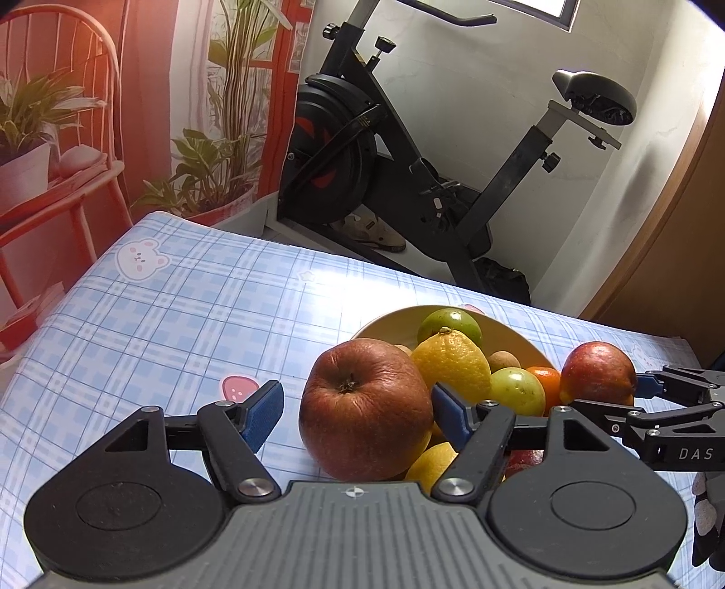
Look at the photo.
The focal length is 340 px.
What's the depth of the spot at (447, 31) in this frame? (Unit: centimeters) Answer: 80.0 centimeters from the camera.
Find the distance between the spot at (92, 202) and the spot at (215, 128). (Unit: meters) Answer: About 0.320 meters.
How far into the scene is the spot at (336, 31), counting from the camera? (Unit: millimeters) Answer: About 719 millimeters from the camera.
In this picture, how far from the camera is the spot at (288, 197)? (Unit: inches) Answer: Depth: 42.6 inches.
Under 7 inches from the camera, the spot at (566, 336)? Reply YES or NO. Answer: NO.
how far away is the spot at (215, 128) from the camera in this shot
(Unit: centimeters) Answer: 63.8 centimeters from the camera.
